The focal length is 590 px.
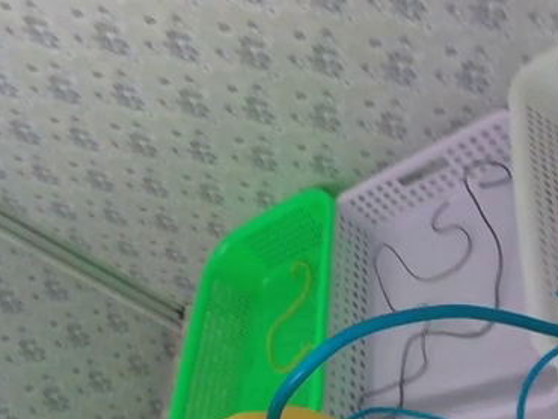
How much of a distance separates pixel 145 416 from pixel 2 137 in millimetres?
532

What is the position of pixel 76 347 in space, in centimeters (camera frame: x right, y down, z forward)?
(-34.5, 23.5, 98.9)

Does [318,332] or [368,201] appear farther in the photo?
[368,201]

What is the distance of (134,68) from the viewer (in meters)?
0.74

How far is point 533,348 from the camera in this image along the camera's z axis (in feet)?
1.85

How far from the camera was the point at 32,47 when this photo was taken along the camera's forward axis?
28.58 inches

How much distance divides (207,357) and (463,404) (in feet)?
1.24

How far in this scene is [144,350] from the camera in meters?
1.09

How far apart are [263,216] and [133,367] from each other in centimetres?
40.3

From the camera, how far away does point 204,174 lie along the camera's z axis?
869 millimetres

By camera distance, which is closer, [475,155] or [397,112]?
[475,155]

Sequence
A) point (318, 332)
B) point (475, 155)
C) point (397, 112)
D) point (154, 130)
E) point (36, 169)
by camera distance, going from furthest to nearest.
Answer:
1. point (36, 169)
2. point (154, 130)
3. point (397, 112)
4. point (475, 155)
5. point (318, 332)

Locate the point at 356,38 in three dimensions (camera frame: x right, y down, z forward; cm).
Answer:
(8.8, -19.5, 67.5)

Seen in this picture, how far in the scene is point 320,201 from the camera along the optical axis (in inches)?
31.66

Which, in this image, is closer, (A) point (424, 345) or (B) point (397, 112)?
(A) point (424, 345)

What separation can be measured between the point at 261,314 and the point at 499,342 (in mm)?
402

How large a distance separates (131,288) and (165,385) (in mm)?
191

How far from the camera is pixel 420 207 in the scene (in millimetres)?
770

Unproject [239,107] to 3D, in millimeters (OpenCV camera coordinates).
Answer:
(-52, -132, 768)

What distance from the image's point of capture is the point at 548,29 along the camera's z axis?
64.2cm

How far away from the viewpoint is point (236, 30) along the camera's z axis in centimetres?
68.1

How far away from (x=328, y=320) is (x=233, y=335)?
9.99 inches

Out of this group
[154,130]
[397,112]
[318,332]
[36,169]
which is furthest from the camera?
[36,169]
